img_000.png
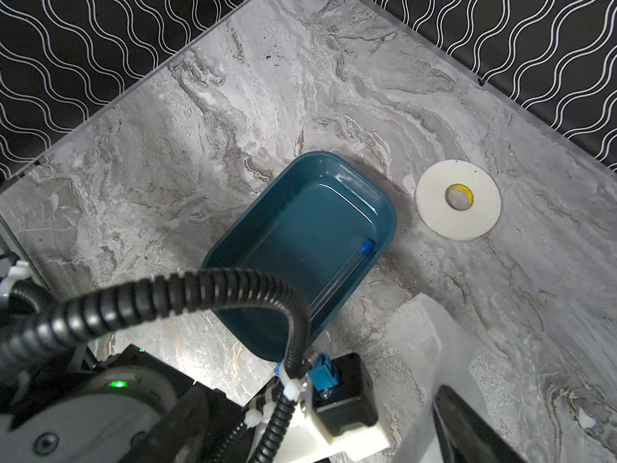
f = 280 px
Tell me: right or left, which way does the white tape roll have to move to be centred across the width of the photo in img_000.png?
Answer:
left
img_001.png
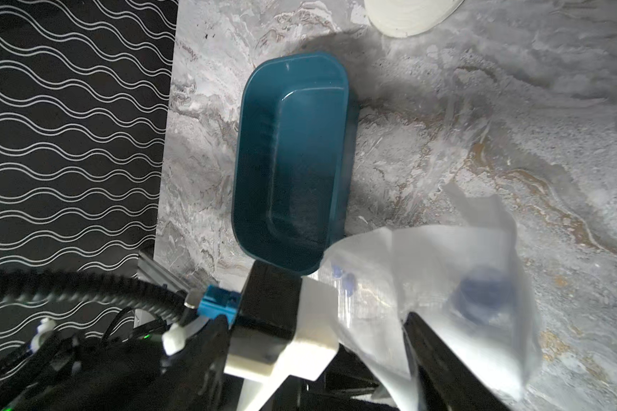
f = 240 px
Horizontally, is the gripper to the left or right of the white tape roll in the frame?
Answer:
left
